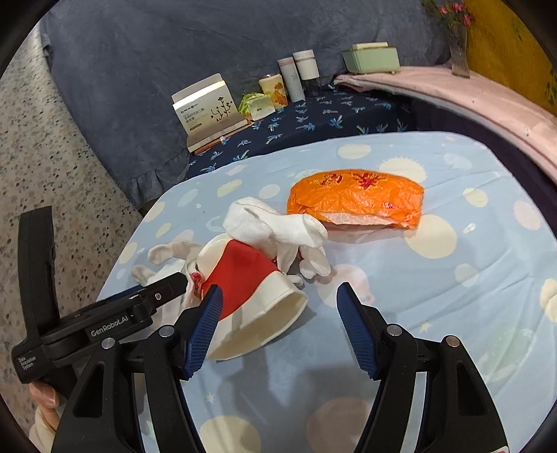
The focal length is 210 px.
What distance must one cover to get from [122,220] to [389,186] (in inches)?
29.84

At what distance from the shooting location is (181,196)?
1.295 ft

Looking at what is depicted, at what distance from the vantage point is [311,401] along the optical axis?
0.355ft

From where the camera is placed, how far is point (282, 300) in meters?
0.120

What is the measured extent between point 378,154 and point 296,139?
10.54 inches

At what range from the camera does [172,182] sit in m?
0.780

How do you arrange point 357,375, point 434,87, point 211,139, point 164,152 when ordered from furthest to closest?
point 164,152, point 211,139, point 434,87, point 357,375

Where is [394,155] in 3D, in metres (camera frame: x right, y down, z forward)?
(0.157, -0.108, 0.254)

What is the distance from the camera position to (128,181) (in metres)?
0.672

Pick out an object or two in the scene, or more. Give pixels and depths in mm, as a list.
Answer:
- red paper cup [251, 300]: 130 mm

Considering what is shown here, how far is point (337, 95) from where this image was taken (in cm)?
67.9

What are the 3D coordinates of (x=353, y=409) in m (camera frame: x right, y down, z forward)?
(0.046, 0.110, 0.096)

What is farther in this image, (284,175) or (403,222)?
(284,175)

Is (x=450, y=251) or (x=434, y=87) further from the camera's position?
(x=434, y=87)

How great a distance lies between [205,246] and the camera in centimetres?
17.0

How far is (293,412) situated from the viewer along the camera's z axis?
0.106 m

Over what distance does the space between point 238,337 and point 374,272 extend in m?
0.113

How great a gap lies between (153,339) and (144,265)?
259 millimetres
